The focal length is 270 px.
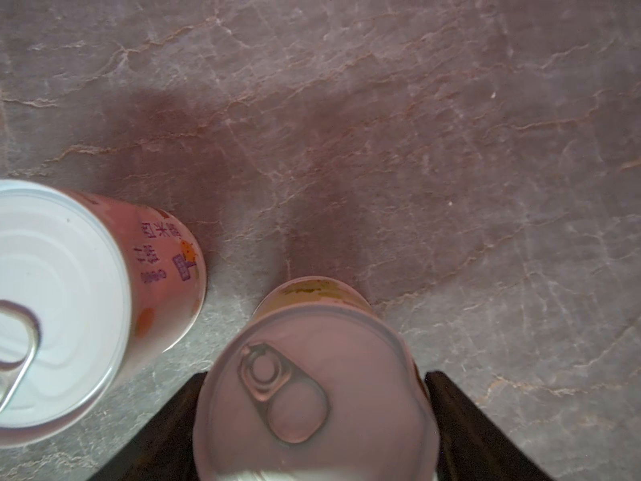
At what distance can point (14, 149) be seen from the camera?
5.50 inches

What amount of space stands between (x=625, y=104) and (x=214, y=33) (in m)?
0.235

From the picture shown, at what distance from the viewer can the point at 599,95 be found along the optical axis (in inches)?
6.09

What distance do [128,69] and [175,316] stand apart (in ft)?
0.421

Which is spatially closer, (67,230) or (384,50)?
(67,230)

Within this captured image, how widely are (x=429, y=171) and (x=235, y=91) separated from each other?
0.114m

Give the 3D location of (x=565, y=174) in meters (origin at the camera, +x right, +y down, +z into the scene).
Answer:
(0.137, -0.035, 0.153)

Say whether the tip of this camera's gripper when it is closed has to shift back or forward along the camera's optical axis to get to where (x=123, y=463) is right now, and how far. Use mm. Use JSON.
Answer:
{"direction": "back", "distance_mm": 37}

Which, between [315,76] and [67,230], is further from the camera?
[315,76]

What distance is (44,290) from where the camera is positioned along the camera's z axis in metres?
0.081

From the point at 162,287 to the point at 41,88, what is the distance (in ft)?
0.448

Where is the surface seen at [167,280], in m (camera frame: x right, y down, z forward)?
(-0.059, 0.014, 0.104)

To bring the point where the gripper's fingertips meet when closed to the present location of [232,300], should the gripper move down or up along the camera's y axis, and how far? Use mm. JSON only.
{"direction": "up", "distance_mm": 20}

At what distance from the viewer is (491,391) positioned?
149 mm

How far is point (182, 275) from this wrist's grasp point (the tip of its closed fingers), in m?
0.072

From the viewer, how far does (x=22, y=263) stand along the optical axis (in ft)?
0.264

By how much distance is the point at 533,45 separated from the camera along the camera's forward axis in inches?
6.04

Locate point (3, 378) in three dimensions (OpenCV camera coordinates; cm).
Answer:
(-9.8, 3.9, 8.2)

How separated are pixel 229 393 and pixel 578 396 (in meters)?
0.185

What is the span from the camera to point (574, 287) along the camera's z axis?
152 mm

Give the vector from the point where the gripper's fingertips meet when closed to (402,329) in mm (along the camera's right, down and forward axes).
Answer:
(45, -4, 51)

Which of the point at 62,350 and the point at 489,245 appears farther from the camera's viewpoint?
the point at 489,245

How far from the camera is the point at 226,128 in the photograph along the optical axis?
145 mm

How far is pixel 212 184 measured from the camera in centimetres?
14.4

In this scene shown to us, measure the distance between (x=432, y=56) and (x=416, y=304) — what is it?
0.129 m
